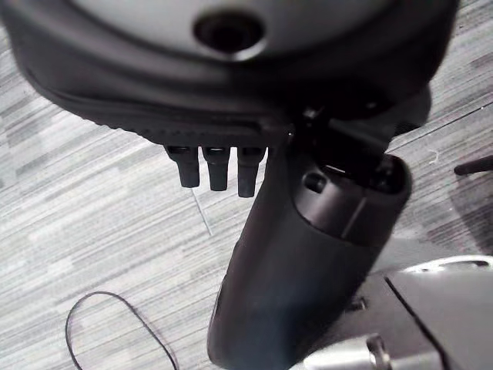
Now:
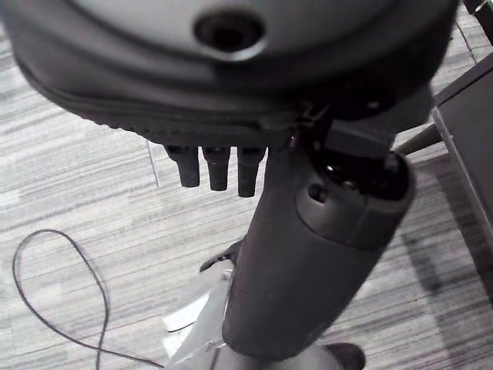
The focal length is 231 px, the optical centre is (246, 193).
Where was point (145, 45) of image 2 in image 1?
on the gripper
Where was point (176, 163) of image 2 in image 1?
moved
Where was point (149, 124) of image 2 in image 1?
on the gripper
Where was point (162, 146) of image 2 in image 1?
on the gripper
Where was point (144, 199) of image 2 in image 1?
moved
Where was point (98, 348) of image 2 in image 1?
out of view
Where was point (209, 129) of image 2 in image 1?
on the gripper
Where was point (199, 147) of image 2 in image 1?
on the gripper
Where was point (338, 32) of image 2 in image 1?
on the gripper
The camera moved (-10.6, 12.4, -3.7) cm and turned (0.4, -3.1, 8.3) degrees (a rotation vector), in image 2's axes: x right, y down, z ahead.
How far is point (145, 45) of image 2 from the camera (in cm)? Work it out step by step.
Match in image 1: it moves with the camera, so can't triangulate
Depth by eye ≈ 4.2 cm
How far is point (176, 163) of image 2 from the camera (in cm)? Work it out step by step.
Match in image 1: it moved, so can't triangulate
Depth by eye ≈ 7.1 cm
